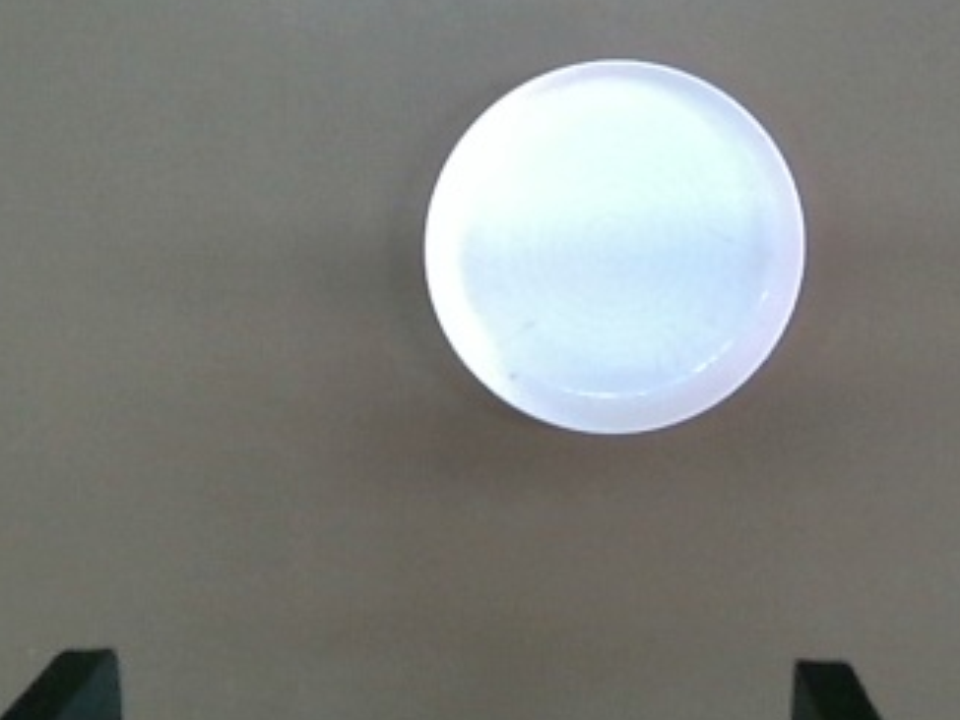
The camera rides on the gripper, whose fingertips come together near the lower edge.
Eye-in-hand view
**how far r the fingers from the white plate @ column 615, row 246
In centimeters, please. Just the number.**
41.3

